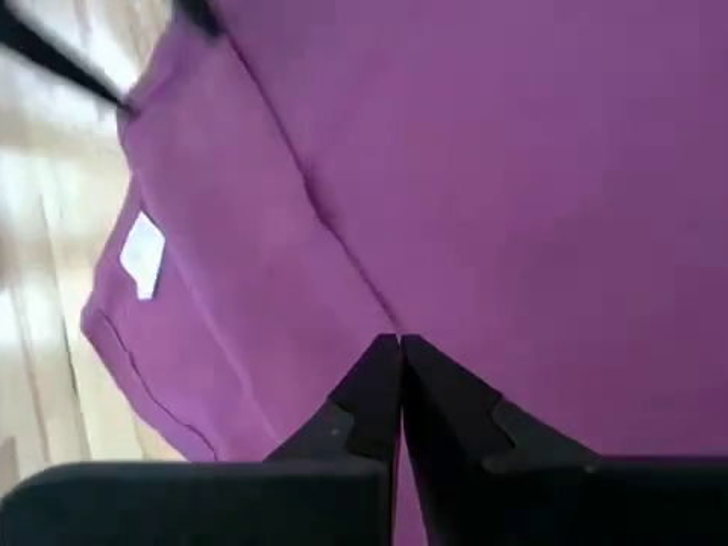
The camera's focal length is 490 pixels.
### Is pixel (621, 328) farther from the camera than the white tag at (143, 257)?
No

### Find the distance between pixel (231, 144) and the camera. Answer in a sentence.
The camera is 18.6 cm from pixel (231, 144).

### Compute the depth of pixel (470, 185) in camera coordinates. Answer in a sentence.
It's 13.0 cm away.

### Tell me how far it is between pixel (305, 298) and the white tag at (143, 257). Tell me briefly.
Straight line: 10.1 cm.

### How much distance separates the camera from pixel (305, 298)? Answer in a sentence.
It's roughly 16.0 cm from the lens.

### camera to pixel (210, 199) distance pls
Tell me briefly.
Around 19.1 cm.

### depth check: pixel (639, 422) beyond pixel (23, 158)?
No

